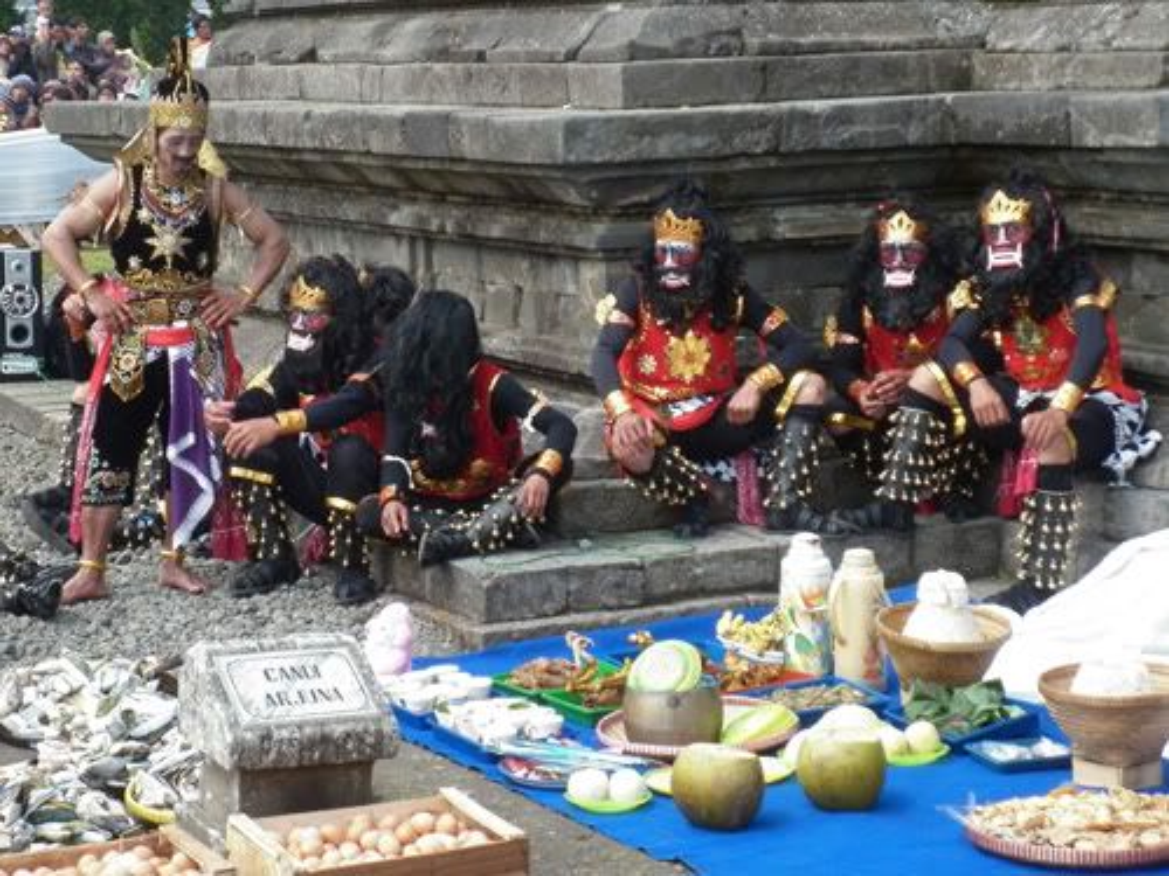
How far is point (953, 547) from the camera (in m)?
9.05
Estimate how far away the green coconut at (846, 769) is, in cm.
631.2
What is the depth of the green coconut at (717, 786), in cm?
619.9
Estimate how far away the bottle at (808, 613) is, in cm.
748.4
